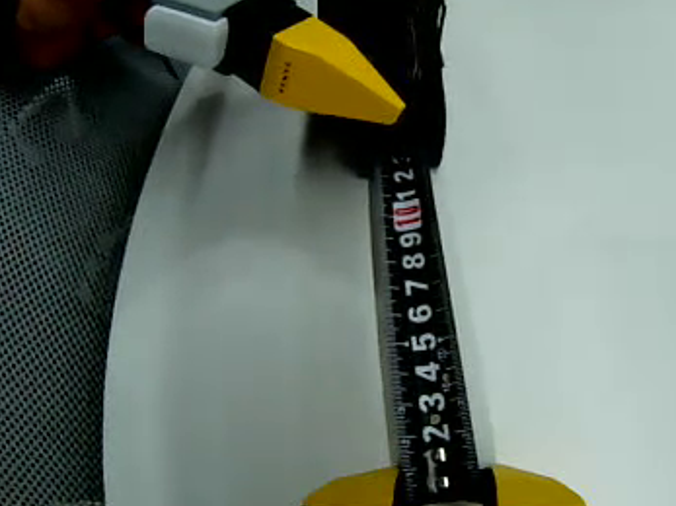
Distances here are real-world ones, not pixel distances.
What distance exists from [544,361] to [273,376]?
0.098 meters

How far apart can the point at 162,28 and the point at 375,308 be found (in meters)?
0.127

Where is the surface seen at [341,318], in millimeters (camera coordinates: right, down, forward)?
(1, 24, 151)

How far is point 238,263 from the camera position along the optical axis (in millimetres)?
176

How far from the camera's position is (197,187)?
205 mm

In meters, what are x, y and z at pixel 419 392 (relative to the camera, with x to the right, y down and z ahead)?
(0.022, 0.040, 0.112)

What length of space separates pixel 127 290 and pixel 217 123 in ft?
0.343

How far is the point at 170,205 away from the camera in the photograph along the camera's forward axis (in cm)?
20.6

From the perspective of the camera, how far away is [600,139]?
0.506 feet

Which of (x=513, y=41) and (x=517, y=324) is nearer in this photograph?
(x=517, y=324)

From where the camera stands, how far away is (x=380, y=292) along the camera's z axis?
141 millimetres

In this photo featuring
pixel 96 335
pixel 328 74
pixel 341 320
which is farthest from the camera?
pixel 96 335

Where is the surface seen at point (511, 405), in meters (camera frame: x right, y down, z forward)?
(0.055, 0.051, 0.120)

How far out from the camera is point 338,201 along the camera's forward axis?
176 millimetres

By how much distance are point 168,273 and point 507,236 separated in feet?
0.498

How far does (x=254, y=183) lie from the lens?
0.636ft

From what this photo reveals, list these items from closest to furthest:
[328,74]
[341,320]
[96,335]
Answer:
[328,74]
[341,320]
[96,335]

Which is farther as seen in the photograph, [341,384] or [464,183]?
[464,183]

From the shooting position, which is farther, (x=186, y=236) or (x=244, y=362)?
(x=186, y=236)

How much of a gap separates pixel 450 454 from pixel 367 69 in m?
0.124

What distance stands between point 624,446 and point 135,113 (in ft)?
1.081

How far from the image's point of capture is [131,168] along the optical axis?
24.6 cm

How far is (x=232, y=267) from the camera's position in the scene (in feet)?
0.577
